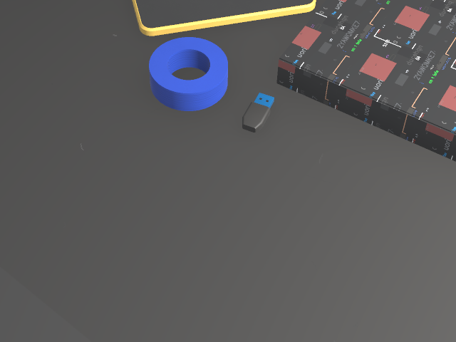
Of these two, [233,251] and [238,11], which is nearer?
[233,251]

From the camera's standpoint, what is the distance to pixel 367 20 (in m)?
0.675

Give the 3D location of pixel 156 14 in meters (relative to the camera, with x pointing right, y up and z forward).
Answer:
(-0.057, 0.124, 0.701)

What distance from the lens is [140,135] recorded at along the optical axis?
634 mm

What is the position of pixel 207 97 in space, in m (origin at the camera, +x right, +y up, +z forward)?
(-0.015, 0.054, 0.643)

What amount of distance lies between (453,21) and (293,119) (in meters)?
0.149

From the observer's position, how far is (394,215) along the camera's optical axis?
59.4 centimetres

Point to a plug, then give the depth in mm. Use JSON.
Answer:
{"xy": [257, 112], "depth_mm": 639}

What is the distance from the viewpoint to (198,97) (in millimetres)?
639

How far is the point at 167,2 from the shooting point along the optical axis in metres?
0.710

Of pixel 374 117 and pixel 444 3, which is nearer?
pixel 374 117

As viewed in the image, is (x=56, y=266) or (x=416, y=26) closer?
(x=56, y=266)

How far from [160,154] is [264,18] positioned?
16.0cm

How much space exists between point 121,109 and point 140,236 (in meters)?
0.113

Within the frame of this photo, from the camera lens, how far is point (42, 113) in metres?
0.645

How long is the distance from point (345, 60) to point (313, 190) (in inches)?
4.19

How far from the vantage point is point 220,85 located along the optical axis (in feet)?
2.116

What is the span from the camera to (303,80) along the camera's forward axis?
2.134ft
